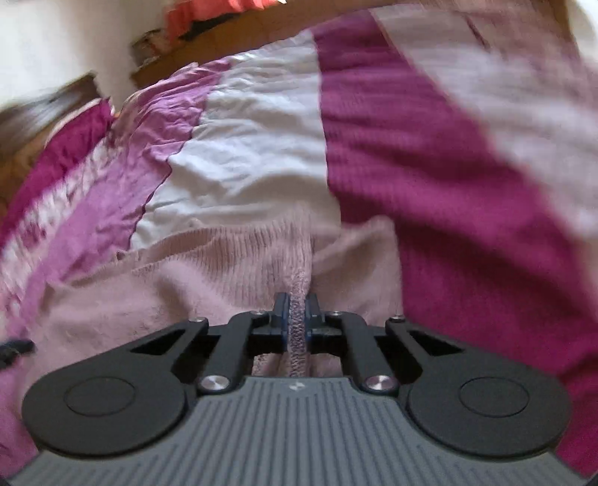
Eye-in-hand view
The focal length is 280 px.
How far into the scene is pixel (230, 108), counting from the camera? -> Its depth is about 49.2 centimetres.
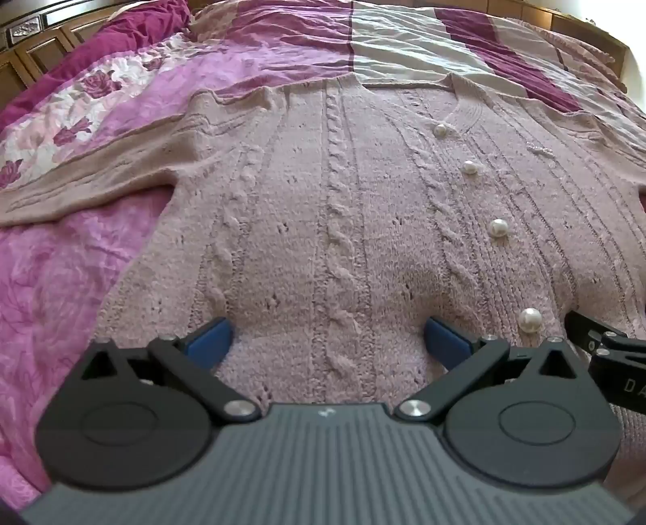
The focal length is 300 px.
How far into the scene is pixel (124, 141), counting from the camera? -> Its depth is about 28.0 centimetres.
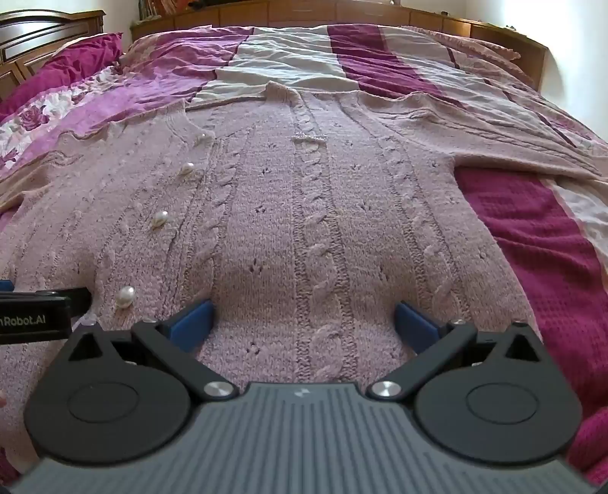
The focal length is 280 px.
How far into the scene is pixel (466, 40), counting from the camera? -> Its depth is about 73.2 centimetres.
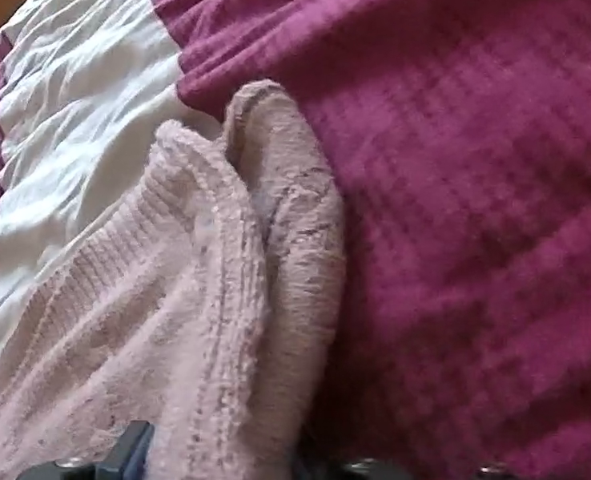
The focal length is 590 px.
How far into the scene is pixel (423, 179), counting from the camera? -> Its depth is about 15.1 centimetres.
